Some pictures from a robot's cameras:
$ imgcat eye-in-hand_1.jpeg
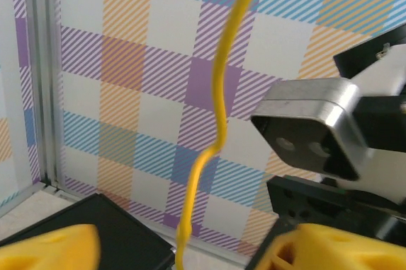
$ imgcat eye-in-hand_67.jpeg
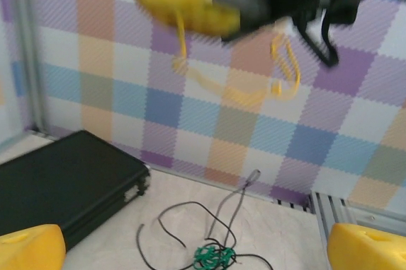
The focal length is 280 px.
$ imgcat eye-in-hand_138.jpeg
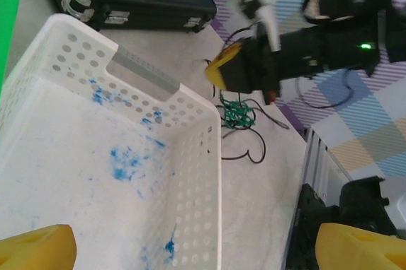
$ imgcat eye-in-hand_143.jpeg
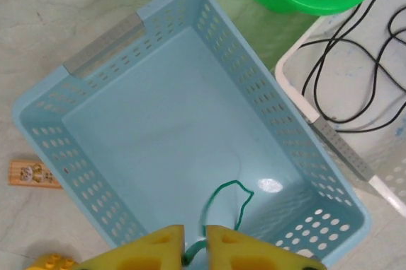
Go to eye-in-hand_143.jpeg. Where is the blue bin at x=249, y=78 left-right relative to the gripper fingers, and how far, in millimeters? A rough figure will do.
Right 58 mm.
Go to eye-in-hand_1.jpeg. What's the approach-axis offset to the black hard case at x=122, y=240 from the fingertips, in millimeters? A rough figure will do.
255 mm.
